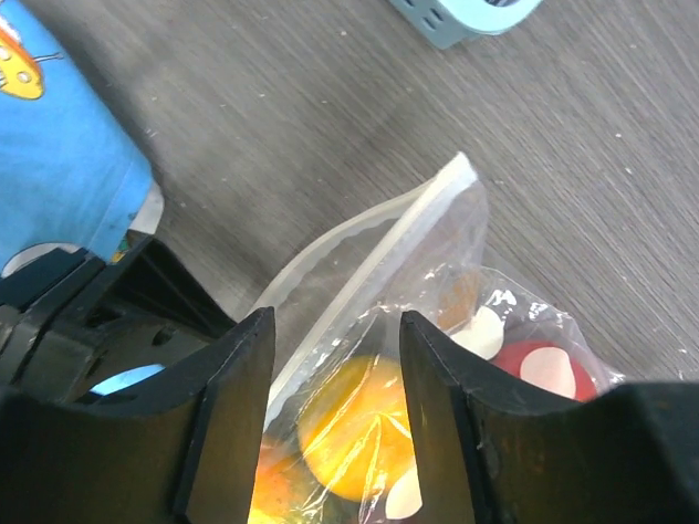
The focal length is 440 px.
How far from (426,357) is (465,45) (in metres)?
0.193

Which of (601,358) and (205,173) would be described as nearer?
(205,173)

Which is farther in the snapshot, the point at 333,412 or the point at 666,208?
the point at 666,208

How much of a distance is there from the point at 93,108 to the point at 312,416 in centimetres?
18.0

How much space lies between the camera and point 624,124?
9.65 inches

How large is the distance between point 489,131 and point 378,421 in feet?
0.540

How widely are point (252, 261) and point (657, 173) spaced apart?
24.0cm

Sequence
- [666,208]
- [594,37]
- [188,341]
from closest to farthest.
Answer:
[188,341] < [594,37] < [666,208]

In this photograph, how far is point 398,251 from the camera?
0.170m

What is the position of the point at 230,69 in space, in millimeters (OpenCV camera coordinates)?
(-62, -101, 225)

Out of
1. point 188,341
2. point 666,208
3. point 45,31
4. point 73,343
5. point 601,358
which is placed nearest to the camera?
point 73,343

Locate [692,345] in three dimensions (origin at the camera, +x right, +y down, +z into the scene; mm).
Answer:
(221, 54, 280)

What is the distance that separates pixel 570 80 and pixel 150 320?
9.47 inches

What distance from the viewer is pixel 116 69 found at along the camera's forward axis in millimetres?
221

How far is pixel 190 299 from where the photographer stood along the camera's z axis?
0.642 feet

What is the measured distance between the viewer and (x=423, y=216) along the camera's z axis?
0.557 feet

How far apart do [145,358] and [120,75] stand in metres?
0.161

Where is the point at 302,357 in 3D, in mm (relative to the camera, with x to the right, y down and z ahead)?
(-18, 36, 163)

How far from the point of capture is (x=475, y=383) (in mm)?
83

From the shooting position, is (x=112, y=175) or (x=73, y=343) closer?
(x=73, y=343)

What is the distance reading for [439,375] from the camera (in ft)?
0.292

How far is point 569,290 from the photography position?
266 millimetres

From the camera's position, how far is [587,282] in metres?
0.266
